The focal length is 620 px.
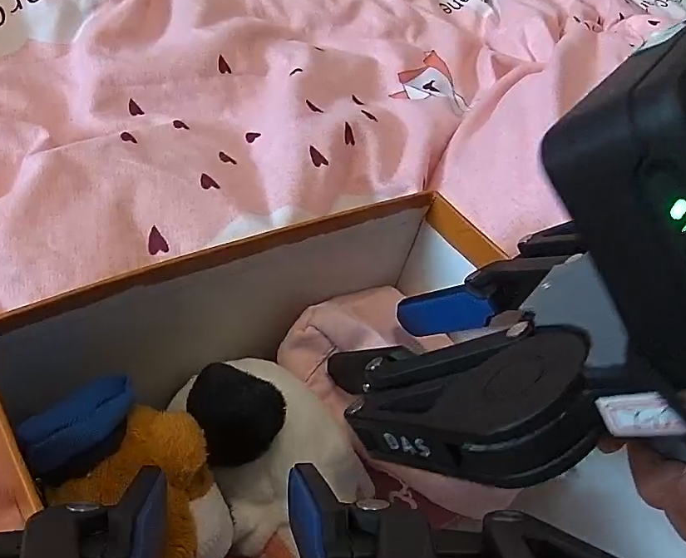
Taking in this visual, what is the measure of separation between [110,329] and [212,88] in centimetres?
26.6

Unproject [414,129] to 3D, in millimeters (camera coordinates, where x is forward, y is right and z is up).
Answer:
(422, 51, 103)

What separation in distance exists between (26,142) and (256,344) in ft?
0.669

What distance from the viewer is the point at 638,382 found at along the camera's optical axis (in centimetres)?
11.7

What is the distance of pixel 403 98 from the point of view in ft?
1.560

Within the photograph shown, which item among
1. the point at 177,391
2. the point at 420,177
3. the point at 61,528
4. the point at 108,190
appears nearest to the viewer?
the point at 61,528

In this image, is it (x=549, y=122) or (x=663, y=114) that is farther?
(x=549, y=122)

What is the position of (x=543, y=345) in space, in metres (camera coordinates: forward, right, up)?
(0.156, 0.053, -0.016)

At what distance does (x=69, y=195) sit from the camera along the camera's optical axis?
29.2 centimetres

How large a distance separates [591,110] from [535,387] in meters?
0.070

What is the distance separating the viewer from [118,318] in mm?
199

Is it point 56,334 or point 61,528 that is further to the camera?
point 56,334

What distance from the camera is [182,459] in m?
0.178

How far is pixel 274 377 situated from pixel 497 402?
103 millimetres

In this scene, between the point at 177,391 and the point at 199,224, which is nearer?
the point at 177,391

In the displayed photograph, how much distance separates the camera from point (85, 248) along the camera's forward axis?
0.280m

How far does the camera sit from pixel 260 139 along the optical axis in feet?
1.272

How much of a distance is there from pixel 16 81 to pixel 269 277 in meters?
0.288

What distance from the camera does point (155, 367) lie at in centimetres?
22.0

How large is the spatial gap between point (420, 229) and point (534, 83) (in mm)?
226

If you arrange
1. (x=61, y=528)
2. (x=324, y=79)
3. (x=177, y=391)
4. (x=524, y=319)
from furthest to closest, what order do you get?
(x=324, y=79)
(x=177, y=391)
(x=524, y=319)
(x=61, y=528)

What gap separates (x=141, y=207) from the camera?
0.994ft

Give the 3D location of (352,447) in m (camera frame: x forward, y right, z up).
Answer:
(0.228, 0.005, -0.063)
